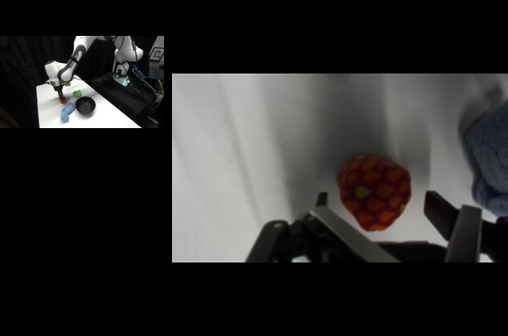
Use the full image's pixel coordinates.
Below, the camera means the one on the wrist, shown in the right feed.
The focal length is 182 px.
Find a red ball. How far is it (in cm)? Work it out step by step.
Location: (375, 192)
Opposite edges: (346, 162), (399, 214)
Apparent span = √((399 − 346)² + (214 − 162)²) = 74 px
True span ≈ 6.8 cm
Depth = focal length × true span / apparent span = 182 × 6.8 / 74 = 16.7 cm
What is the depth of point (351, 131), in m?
0.183
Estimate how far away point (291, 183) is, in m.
0.195
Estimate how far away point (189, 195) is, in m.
0.192
